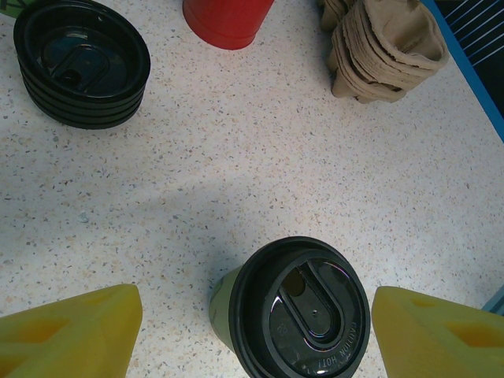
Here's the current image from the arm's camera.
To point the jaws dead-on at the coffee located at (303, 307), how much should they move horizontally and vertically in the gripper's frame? right by 2.6 centimeters, down by 6.1 centimeters
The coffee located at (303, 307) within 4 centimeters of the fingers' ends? nope
